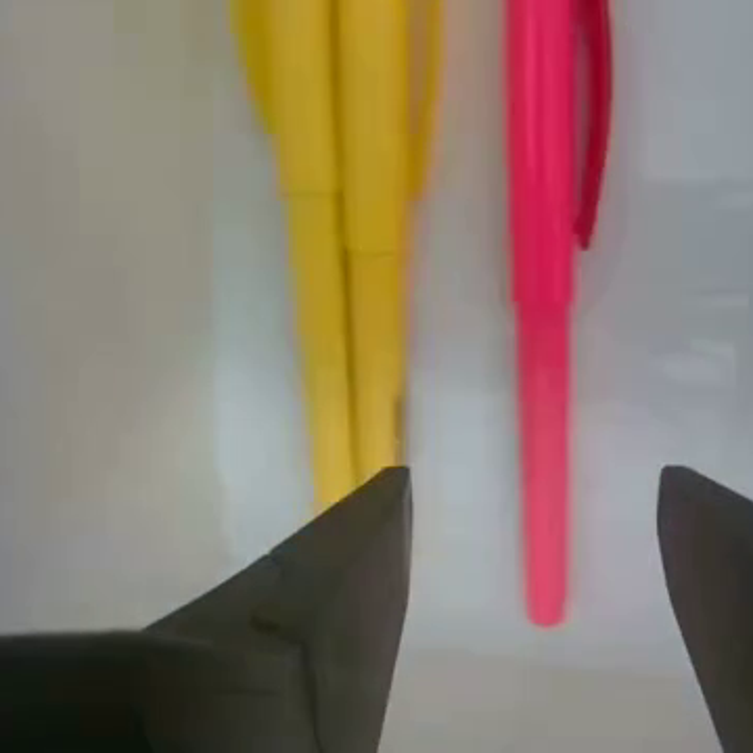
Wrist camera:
if the hand moves 0.055 m straight ahead, does it still fall short of the yellow marker near column 287, row 65
Return a boolean.
false
Does reaching the yellow marker near column 287, row 65 mean moving the hand left or right?
left
What is the lateral distance, with direction, from the gripper tips to the red-pink marker near column 549, row 229?
0.003 m to the right
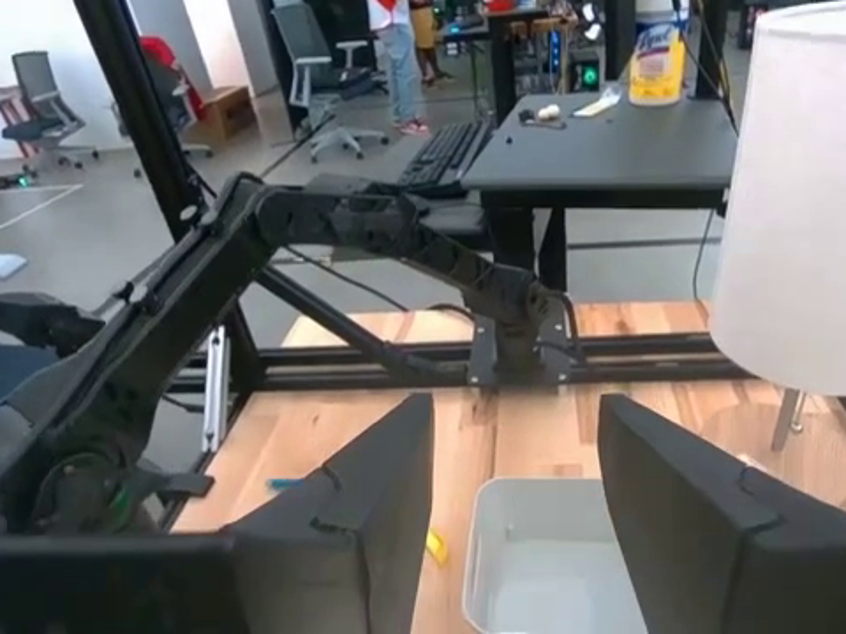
if the hand moves 0.2 m straight ahead, does it still fall short of the white bin near column 549, row 587
Return a boolean.
true
Does reaching the white bin near column 549, row 587 mean moving the hand left or right?
right
